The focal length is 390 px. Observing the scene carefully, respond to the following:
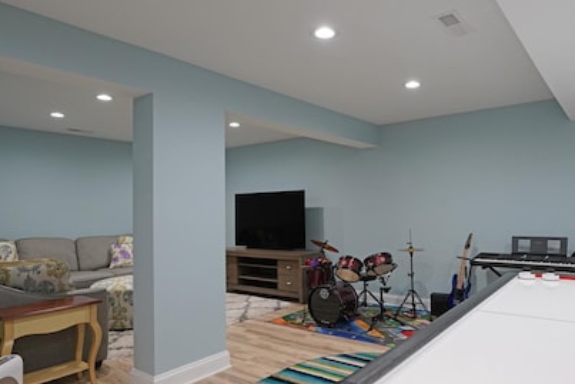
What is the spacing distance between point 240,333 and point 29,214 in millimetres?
3635

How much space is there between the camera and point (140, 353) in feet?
9.56

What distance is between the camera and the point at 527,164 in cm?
406

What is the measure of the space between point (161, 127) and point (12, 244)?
12.0 ft

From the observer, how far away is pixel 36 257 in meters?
5.43

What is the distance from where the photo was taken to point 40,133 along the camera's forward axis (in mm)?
5994

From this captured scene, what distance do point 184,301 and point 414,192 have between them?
3.16 metres

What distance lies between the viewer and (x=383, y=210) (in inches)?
204

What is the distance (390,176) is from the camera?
5141 millimetres

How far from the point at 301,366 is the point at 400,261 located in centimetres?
234

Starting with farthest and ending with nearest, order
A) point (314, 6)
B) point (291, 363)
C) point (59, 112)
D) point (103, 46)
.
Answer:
point (59, 112), point (291, 363), point (103, 46), point (314, 6)

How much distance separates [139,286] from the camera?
2933 millimetres

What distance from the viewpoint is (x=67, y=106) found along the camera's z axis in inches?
180

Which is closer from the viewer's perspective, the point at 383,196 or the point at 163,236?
the point at 163,236

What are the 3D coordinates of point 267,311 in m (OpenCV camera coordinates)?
(-0.23, 1.54, 5.08)

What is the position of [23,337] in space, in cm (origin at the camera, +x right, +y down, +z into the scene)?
(-179, 101, 292)

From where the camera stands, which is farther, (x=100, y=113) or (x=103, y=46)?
(x=100, y=113)

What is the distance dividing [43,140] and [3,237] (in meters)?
1.41

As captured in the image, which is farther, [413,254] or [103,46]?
[413,254]

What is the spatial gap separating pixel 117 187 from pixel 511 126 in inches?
230

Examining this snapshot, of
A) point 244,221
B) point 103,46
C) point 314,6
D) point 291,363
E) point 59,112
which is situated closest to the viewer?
point 314,6

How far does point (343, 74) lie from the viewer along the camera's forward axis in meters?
3.29

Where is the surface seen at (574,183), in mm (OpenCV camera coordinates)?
(2976, -90, 3776)
